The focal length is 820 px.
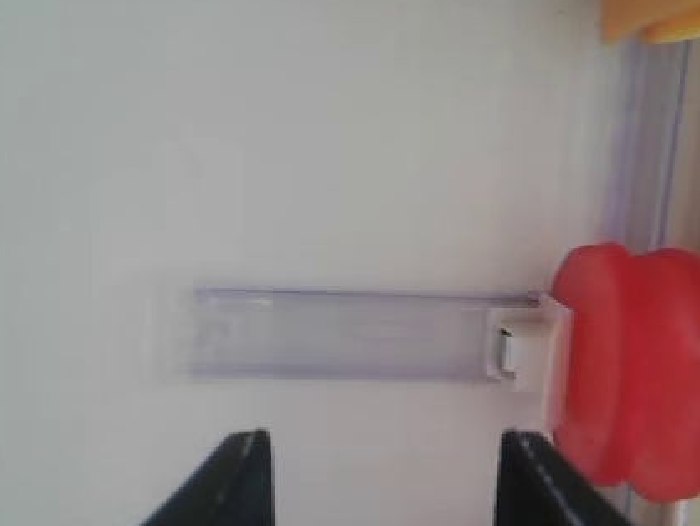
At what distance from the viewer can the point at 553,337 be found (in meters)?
0.262

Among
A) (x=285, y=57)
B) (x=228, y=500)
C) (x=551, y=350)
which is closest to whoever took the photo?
(x=228, y=500)

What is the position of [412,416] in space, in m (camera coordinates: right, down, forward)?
(0.024, 0.059, 0.316)

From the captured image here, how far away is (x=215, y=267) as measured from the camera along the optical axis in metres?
0.302

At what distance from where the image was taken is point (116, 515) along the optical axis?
315 mm

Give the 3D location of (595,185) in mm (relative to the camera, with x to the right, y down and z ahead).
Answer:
(92, -29, 305)

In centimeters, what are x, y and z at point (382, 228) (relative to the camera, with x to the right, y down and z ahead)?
(1.2, -1.3, 30.3)

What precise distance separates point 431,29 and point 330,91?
4.2 cm

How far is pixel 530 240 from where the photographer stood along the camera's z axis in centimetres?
30.7

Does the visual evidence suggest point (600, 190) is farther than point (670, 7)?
Yes

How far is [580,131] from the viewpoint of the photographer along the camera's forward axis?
30.2 centimetres

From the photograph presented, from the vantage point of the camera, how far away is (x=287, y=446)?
0.315 meters

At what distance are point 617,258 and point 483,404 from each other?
94 millimetres

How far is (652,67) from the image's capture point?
29.8cm

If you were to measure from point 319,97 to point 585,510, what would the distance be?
0.225 m

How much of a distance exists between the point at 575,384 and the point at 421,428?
77 mm

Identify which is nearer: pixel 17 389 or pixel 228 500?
pixel 228 500

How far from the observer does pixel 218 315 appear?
0.305 metres

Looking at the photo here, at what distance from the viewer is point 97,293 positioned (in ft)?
0.989

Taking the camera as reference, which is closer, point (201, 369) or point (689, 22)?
point (689, 22)

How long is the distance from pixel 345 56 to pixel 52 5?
0.330ft

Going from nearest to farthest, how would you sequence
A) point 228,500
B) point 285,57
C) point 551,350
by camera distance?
1. point 228,500
2. point 551,350
3. point 285,57

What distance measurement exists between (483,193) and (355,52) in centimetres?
6.9
